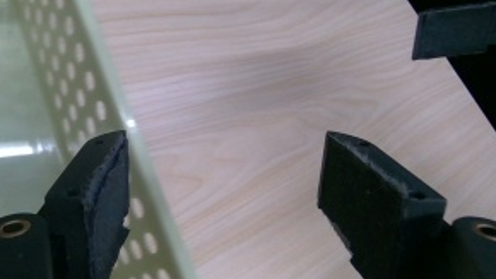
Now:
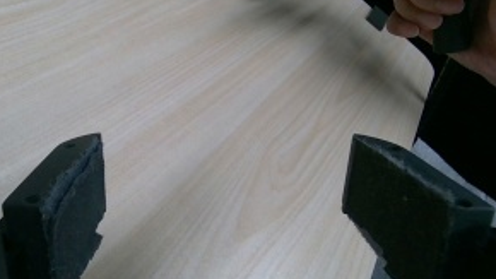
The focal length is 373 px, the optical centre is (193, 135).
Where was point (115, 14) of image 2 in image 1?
hidden
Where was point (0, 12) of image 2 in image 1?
[290, 154]
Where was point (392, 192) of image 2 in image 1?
on the gripper
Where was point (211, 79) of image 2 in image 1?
hidden
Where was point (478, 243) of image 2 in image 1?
on the gripper
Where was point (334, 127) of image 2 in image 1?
hidden
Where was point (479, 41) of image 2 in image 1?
out of view
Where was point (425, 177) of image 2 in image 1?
on the gripper
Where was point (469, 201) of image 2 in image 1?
on the gripper
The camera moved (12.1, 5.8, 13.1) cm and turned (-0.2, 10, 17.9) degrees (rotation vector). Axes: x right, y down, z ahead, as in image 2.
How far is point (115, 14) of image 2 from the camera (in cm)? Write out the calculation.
Match in image 1: hidden, so can't triangulate
Depth by eye ≈ 21.6 cm
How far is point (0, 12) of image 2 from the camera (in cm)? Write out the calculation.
Match in image 1: (290, 154)
Lens distortion: small
Without the rotation = (290, 154) rotated by (0.2, -10, -17.9) degrees = (225, 132)
Parallax in x = 225 − 0 = 225 px
Pixels from centre = 225 − 193 = 32 px
Depth = (focal length × move right − pixels from centre × move ahead) ÷ parallax = (373 × 12.1 − 32 × 13.1) ÷ 225 = (4513.3 − 419.2) ÷ 225 = 4094.1 ÷ 225 = 18.2 cm
